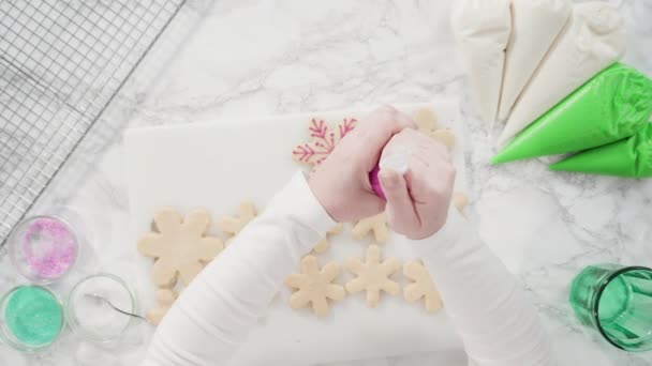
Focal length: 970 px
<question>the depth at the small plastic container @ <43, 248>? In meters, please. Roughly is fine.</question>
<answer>Depth: 1.04 meters.</answer>
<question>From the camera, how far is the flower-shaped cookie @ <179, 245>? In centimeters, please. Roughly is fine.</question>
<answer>Estimated at 101 centimeters.</answer>
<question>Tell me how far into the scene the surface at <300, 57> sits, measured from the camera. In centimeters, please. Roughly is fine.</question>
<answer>Estimated at 106 centimeters.</answer>
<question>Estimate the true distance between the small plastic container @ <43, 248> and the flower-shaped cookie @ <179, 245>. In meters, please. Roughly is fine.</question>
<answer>0.15 meters</answer>
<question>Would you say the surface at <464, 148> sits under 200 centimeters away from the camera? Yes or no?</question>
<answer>Yes.</answer>
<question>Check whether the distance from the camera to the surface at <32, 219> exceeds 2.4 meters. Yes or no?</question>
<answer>No.</answer>
